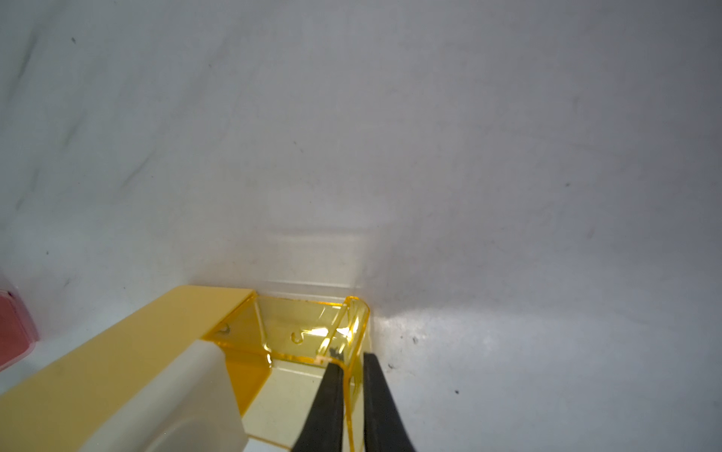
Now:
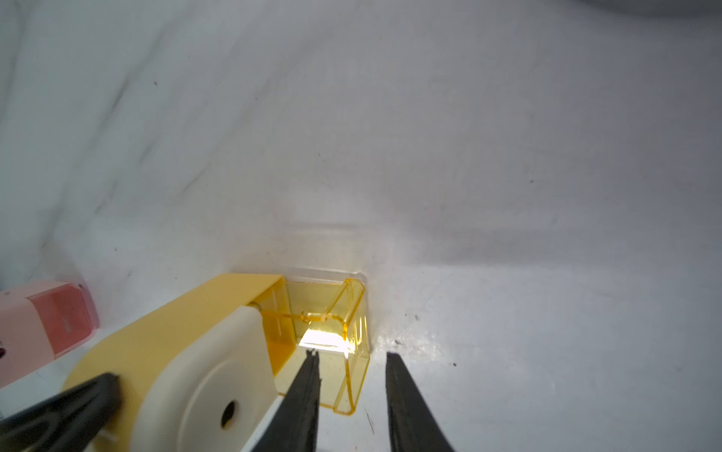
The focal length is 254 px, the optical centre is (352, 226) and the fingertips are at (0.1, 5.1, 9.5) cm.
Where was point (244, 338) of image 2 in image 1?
[201, 386]
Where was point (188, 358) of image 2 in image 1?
[113, 436]
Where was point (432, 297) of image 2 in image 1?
[434, 318]
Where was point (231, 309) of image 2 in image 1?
[183, 345]
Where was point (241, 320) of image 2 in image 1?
[194, 363]
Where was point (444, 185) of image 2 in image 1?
[457, 185]
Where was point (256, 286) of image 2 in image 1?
[219, 309]
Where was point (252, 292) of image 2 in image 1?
[213, 316]
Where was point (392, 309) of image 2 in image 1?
[385, 330]
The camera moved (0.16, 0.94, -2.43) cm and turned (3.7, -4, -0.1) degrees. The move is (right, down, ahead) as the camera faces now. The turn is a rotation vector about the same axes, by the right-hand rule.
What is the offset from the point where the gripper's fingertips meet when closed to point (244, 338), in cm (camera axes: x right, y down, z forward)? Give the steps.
Match in image 1: (201, 386)
Lens distortion: small
Without the rotation = (201, 386) rotated by (-3.7, 4, 0.1) degrees = (218, 403)
Parallax in y = 403 - 338 = 65 px
Pixels from centre = 403 - 226 = 177 px
Depth = (focal length * move down - pixels from centre * move ahead) / parallax = (254 * 0.94 - 177 * (-2.43)) / 65 = (238.76 - (-430.11)) / 65 = 668.87 / 65 = 10.3 cm
Right of the camera: about -4.3 cm
Down from the camera: about 4.2 cm
From the fingertips = (right, down, depth) - fingertips = (-4.3, 4.2, 10.3) - (0.1, 5.1, 9.5) = (-4.4, -0.9, 0.8) cm
Would closing now pinch that exact spot? maybe
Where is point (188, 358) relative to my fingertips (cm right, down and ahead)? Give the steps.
Match in image 1: (113, 436)
Lens distortion: small
Without the rotation = (113, 436) rotated by (-3.7, 4, 0.1) degrees = (132, 450)
Parallax in y = 450 - 358 = 92 px
Pixels from centre = 450 - 226 = 224 px
Depth = (focal length * move down - pixels from centre * move ahead) / parallax = (254 * 0.94 - 224 * (-2.43)) / 92 = (238.76 - (-544.32)) / 92 = 783.08 / 92 = 8.5 cm
Right of the camera: about -5.5 cm
Down from the camera: about 4.2 cm
From the fingertips = (right, down, depth) - fingertips = (-5.5, 4.2, 8.5) - (0.1, 5.1, 9.5) = (-5.6, -0.9, -1.0) cm
Would closing now pinch that exact spot? no
